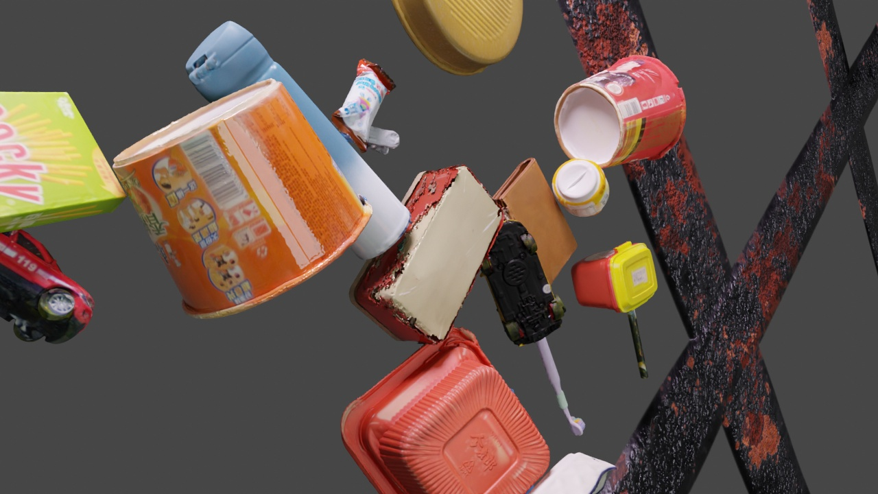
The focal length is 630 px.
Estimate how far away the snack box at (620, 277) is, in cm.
80.8
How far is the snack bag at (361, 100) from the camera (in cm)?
58.4
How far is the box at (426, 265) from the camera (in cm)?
60.8
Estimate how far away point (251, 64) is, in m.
0.493
